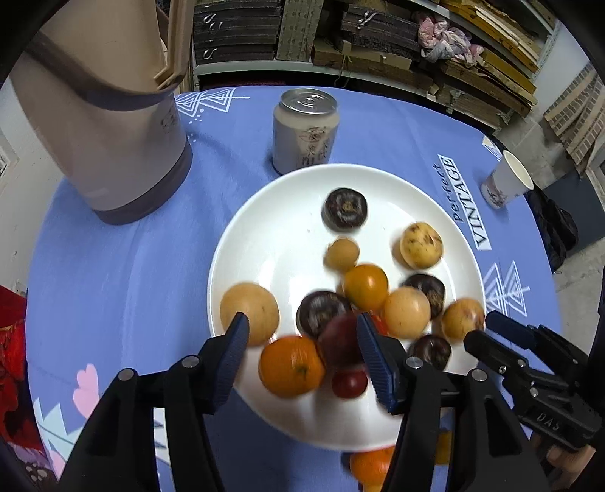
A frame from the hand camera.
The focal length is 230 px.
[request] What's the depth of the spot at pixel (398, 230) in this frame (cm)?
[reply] Looks like 23.4 cm.
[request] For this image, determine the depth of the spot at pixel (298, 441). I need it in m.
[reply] Its depth is about 0.152 m.
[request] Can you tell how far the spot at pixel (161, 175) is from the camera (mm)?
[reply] About 202 mm.
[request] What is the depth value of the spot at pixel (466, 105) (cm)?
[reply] About 83.0 cm.
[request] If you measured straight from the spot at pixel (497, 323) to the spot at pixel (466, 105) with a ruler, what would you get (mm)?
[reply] That's roughly 1326 mm.
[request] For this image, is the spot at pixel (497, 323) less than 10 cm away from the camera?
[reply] No
